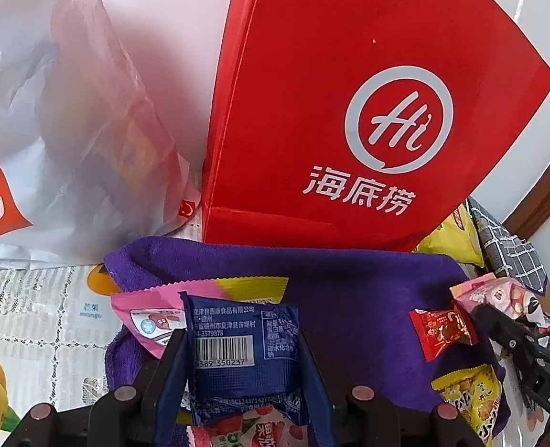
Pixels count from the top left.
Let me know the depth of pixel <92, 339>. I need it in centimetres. 16.4
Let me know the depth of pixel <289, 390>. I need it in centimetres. 9.7
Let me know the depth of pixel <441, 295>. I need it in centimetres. 28.4
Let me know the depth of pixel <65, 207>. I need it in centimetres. 13.4
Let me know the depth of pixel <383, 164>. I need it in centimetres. 20.1
